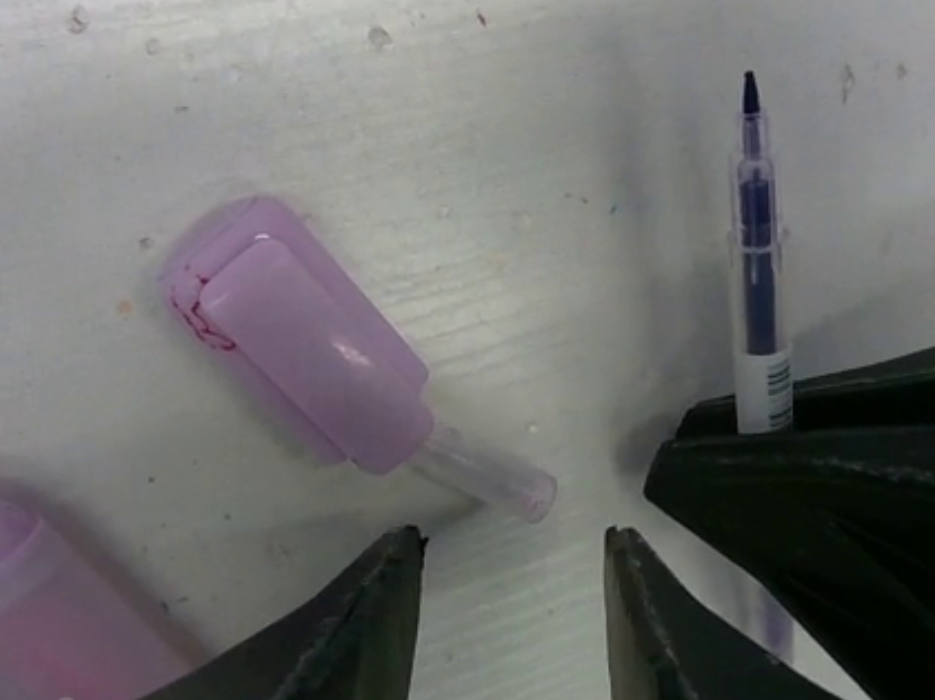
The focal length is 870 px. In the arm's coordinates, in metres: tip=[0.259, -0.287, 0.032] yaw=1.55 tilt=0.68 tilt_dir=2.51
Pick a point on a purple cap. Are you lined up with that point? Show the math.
Purple cap: at (254, 285)
Spot straight below the gripper: (479, 493)
Error right in the picture ~ -0.039 m
Error up in the picture ~ 0.045 m
Picture right, in the arm's axes = (cos(yaw), sin(yaw)) = (cos(1.55), sin(1.55)) = (0.021, 1.000)
Picture up, in the arm's axes = (-sin(yaw), cos(yaw)) = (-1.000, 0.021)
Move = error right * picture right + error up * picture up = -0.039 * (0.021, 1.000) + 0.045 * (-1.000, 0.021) = (-0.046, -0.038) m
New position = tip + move = (0.259, -0.287) + (-0.046, -0.038) = (0.213, -0.325) m
Distance to move = sqrt((-0.046)**2 + (-0.038)**2) = 0.060 m
Lined up (within 0.02 m)? 0.060 >= 0.02, so no
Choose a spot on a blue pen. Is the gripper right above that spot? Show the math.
Blue pen: at (758, 236)
Spot straight below the gripper: (479, 493)
Error right in the picture ~ 0.036 m
Error up in the picture ~ 0.051 m
Picture right, in the arm's axes = (cos(yaw), sin(yaw)) = (cos(1.55), sin(1.55)) = (0.021, 1.000)
Picture up, in the arm's axes = (-sin(yaw), cos(yaw)) = (-1.000, 0.021)
Move = error right * picture right + error up * picture up = 0.036 * (0.021, 1.000) + 0.051 * (-1.000, 0.021) = (-0.050, 0.037) m
New position = tip + move = (0.259, -0.287) + (-0.050, 0.037) = (0.209, -0.250) m
Distance to move = sqrt((-0.050)**2 + 0.037**2) = 0.062 m
Lined up (within 0.02 m)? 0.062 >= 0.02, so no
